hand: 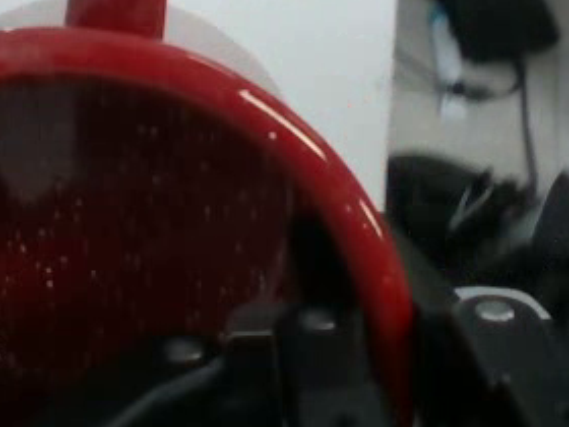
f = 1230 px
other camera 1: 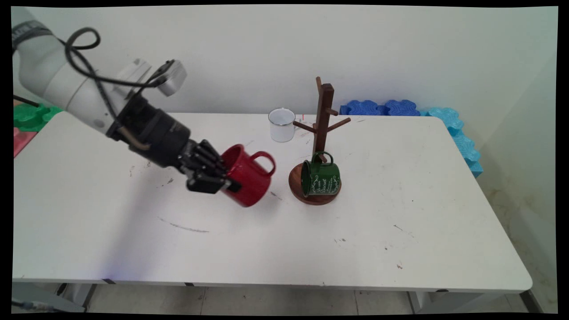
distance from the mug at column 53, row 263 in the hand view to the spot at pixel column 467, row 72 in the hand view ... 101.9 centimetres
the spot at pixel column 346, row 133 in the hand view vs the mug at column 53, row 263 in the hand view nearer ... the mug at column 53, row 263 in the hand view
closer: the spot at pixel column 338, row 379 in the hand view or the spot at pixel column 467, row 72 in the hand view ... the spot at pixel column 338, row 379 in the hand view
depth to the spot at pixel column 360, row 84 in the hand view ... 48.9 centimetres
